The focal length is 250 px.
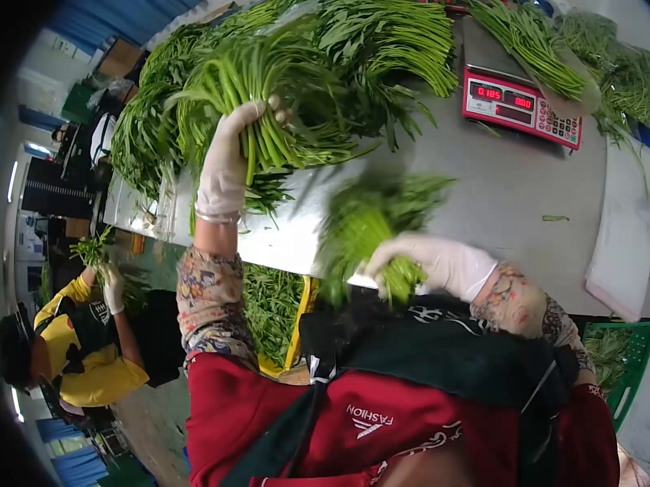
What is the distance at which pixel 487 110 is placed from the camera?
0.379m

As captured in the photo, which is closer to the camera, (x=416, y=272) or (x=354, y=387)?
(x=354, y=387)

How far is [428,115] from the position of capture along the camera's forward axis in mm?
461

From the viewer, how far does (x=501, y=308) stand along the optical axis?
21.8 cm

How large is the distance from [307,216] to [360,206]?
205 millimetres

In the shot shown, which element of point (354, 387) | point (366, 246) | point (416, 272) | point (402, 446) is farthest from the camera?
point (366, 246)

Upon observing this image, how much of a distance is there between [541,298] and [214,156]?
1.300 feet

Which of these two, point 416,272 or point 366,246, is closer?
point 416,272

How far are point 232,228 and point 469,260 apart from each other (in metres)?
0.276

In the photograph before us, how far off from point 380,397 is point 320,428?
0.057 m

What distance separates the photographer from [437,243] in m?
0.252

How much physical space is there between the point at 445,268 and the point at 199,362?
0.974 feet

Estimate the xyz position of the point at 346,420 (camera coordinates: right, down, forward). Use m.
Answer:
(0.013, 0.142, 0.163)

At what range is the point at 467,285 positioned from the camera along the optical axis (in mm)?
239

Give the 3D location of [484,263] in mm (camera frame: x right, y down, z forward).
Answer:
(171, 21, 228)

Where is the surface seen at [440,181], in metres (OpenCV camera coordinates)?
(0.222, -0.123, 0.436)

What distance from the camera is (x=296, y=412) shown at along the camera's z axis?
0.569 ft

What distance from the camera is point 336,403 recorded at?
0.179m

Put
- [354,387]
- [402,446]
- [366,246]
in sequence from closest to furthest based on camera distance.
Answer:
[402,446] → [354,387] → [366,246]

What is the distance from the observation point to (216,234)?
280 millimetres

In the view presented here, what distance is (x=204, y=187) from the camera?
252 mm

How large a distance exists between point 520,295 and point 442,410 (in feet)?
0.526
